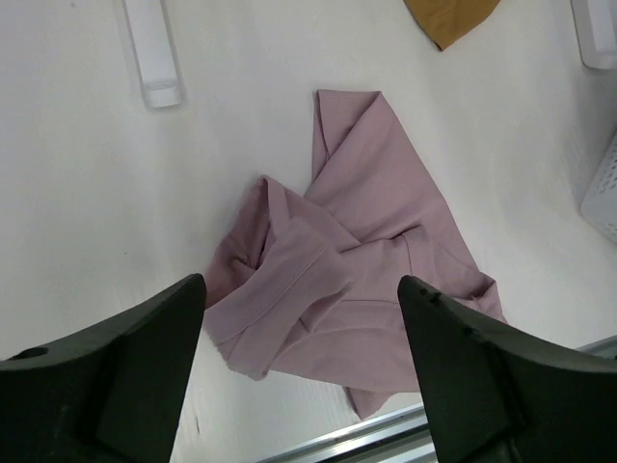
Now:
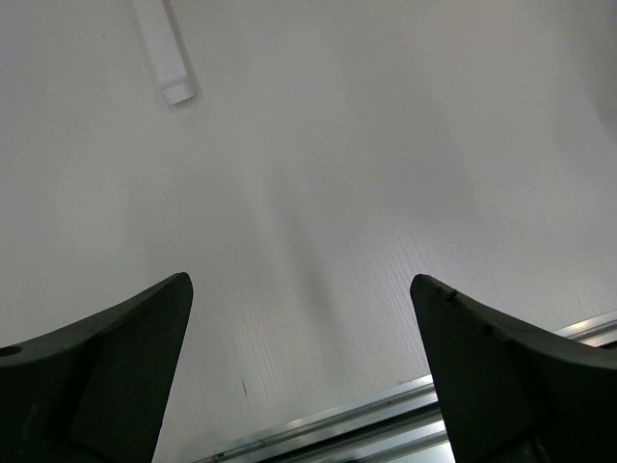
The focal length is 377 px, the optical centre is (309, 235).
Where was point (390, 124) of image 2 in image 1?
[374, 174]
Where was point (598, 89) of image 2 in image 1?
[539, 177]
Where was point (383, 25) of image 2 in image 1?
[379, 77]
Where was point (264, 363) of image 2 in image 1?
[222, 400]
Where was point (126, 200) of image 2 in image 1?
[81, 204]
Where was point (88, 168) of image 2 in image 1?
[34, 158]
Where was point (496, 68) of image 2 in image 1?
[468, 141]
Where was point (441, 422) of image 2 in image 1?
[385, 461]
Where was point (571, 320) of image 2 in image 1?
hidden
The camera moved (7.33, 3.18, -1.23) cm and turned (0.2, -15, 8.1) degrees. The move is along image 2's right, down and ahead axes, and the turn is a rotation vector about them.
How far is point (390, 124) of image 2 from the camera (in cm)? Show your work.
In image 1: (374, 174)
Lens distortion: small
With the camera's turn undone = (374, 174) rotated by (-0.2, 15, -8.1) degrees = (472, 154)
Shift in x = 472 - 390 = 82 px
Pixels from centre = 472 - 309 = 163 px
Depth = (focal length * move right - pixels from centre * move ahead) / shift = (377 * 7.33 - 163 * (-1.23)) / 82 = (2763.41 - (-200.49)) / 82 = 2963.9 / 82 = 36.1 cm
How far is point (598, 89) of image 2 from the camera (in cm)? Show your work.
In image 1: (539, 177)
Lens distortion: small
With the camera's turn undone = (539, 177) rotated by (-0.2, 15, -8.1) degrees = (690, 118)
Shift in x = 690 - 598 = 92 px
Pixels from centre = 690 - 309 = 381 px
Depth = (focal length * move right - pixels from centre * move ahead) / shift = (377 * 7.33 - 381 * (-1.23)) / 92 = (2763.41 - (-468.63)) / 92 = 3232.04 / 92 = 35.1 cm
